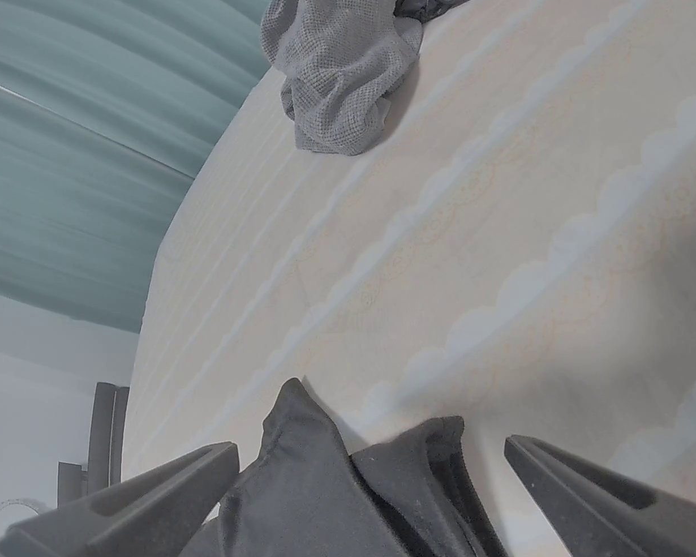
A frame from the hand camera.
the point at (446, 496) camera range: 9.1 centimetres
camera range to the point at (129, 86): 104.3 centimetres
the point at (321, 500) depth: 13.7 centimetres
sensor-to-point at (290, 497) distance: 15.3 centimetres
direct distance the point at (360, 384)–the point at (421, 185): 12.0 centimetres
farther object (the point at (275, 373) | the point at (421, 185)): the point at (275, 373)
